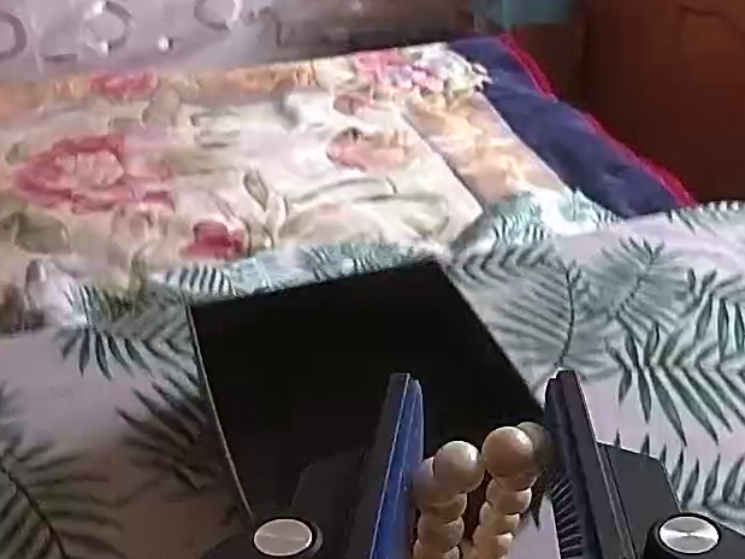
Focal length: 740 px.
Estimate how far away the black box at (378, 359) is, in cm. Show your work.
Physical size ≈ 13.3 cm
Edge pixels: (216, 416), (482, 323)
Apparent size = sqrt((482 - 216)^2 + (416 - 323)^2) = 282 px
Depth = focal length * physical size / apparent size = 740 * 13.3 / 282 = 34.9 cm
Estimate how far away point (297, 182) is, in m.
1.093
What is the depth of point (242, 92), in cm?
134.6
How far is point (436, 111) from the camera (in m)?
1.352
